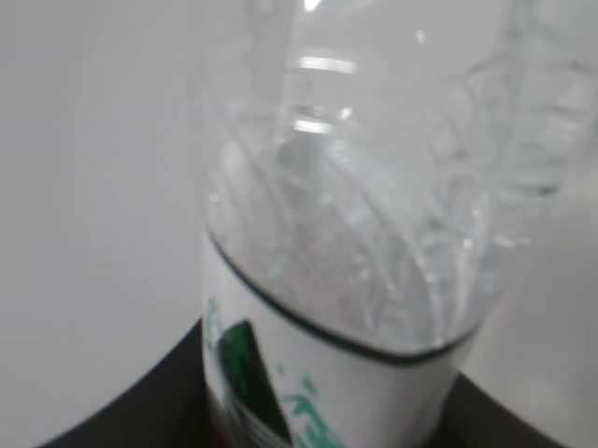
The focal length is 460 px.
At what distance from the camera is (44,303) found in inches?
10.59

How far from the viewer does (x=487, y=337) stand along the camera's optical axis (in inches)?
10.40

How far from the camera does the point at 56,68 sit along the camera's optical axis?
0.30 meters

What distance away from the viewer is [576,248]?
0.679 ft

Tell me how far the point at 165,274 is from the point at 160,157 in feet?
0.26

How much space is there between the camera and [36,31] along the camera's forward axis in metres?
0.30

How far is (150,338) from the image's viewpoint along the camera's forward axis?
0.921 ft

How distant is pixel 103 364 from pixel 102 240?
7.3cm

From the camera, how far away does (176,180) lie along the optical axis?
0.31 metres

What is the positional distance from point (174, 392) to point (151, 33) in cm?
30.5

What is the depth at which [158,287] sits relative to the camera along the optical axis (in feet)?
0.95

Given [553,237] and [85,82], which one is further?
[85,82]

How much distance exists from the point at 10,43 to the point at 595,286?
356mm

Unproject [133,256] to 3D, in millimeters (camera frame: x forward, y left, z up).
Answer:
(289, 104, -30)

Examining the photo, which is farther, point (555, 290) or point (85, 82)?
point (85, 82)

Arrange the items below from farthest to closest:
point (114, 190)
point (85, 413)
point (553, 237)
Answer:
point (114, 190) > point (85, 413) > point (553, 237)

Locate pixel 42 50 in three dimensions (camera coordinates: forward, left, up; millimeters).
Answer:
(302, 167, 103)
